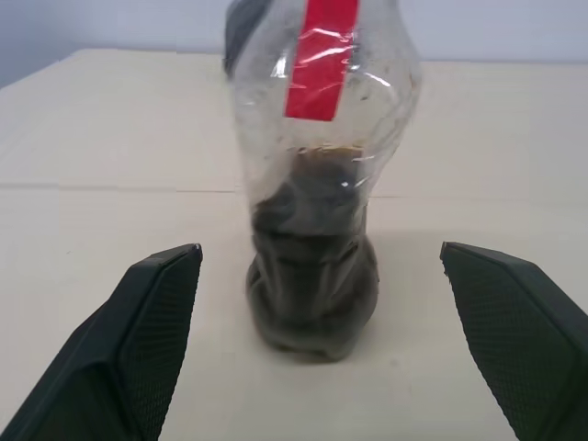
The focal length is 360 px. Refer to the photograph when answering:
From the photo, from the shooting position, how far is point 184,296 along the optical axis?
0.09 metres

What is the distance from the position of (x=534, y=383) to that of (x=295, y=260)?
6.9 centimetres

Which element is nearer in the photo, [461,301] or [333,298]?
[461,301]

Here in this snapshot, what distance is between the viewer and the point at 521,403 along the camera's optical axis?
6.9 centimetres

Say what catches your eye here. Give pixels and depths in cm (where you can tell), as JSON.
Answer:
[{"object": "drink", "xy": [312, 277], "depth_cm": 12.0}, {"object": "red strip label", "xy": [318, 59]}]

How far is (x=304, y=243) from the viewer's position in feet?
0.37

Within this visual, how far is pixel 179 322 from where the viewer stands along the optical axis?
0.266 feet

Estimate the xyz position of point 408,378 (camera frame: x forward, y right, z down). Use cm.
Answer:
(13.7, 4.4, 5.9)

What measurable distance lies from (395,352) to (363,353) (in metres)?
0.01

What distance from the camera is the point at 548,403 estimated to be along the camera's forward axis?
62 mm

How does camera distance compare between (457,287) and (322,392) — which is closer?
(457,287)

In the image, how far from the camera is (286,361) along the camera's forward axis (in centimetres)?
14.6

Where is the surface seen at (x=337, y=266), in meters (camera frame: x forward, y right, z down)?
(0.121, 0.015, 0.015)

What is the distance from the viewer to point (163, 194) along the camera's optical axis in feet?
0.80

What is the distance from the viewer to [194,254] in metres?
0.10

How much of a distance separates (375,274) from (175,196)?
14.8 cm

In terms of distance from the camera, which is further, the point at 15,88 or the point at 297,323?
the point at 15,88

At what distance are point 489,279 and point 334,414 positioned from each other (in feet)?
0.26
